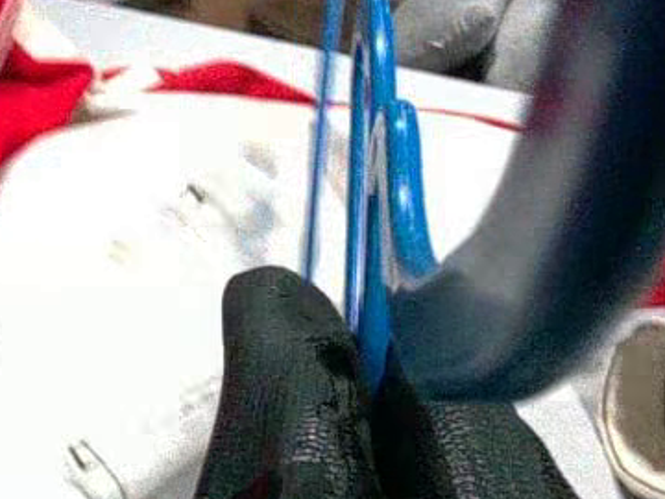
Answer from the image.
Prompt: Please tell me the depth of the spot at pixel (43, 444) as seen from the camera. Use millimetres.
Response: It's roughly 192mm from the lens.

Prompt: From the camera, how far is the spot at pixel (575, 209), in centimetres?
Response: Close to 5.9cm.

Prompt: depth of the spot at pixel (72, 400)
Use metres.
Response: The camera is 0.202m from the spot at pixel (72, 400).

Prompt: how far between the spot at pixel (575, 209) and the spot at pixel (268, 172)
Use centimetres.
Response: ~22.0cm

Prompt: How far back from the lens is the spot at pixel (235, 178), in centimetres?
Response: Depth: 26.7cm.

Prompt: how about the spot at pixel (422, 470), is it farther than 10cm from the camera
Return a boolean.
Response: False

